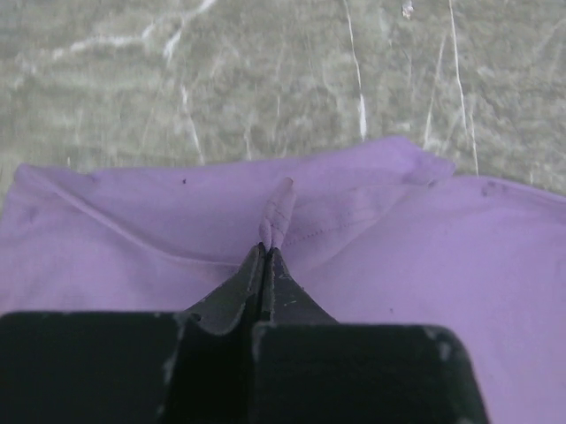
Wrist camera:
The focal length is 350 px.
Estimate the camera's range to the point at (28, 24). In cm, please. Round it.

Approximately 20 centimeters.

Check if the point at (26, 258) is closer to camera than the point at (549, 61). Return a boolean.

true

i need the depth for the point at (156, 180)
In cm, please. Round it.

About 22 centimeters.

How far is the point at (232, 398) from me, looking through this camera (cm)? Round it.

Maybe 6 centimeters.

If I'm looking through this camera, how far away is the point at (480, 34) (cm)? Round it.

It's 30 centimeters away.

